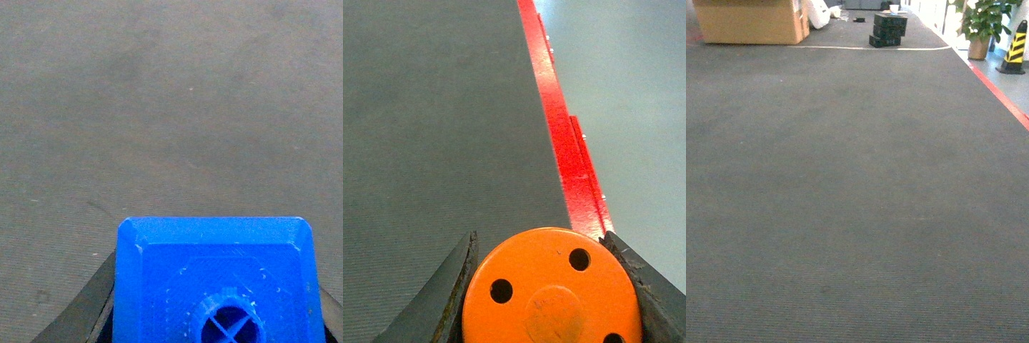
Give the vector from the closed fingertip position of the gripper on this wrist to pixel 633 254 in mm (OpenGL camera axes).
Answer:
(26, 1, 20)

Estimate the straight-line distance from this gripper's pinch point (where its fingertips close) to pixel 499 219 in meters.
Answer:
0.175

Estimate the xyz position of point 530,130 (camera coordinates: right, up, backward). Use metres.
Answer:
(0.019, 0.049, -0.347)

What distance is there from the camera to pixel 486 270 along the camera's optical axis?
0.073m

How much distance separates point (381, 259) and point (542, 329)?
0.224 metres

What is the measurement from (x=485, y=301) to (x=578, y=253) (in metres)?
0.027

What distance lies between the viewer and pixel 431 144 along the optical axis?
0.331 metres

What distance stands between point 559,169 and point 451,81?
210 millimetres

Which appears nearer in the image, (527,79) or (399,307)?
(399,307)

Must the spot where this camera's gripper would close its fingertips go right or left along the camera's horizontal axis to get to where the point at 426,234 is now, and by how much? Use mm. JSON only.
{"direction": "left", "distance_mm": 89}

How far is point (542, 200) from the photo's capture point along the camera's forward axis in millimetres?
286

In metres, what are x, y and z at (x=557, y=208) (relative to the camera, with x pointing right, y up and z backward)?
(0.041, -0.036, -0.281)

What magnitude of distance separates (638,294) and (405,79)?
418mm

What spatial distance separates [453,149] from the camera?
1.073 feet

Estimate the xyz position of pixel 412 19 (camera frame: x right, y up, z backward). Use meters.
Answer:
(-0.184, 0.275, -0.516)

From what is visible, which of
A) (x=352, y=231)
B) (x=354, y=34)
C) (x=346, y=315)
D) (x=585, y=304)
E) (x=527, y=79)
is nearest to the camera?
(x=585, y=304)

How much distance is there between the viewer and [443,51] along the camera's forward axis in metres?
0.455

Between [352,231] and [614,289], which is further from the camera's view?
[352,231]

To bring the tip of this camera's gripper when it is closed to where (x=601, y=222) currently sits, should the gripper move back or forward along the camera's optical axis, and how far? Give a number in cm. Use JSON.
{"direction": "forward", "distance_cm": 16.5}

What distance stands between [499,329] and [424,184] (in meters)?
0.250

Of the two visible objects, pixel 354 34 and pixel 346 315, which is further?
pixel 354 34

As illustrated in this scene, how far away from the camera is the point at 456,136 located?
34.0 cm

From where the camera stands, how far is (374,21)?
20.24 inches

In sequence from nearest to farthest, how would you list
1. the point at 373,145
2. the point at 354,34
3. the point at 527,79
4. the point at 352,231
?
the point at 352,231 < the point at 373,145 < the point at 527,79 < the point at 354,34

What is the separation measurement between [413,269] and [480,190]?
0.318 feet

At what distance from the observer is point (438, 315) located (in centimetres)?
6.2

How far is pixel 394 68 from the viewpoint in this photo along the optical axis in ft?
1.401
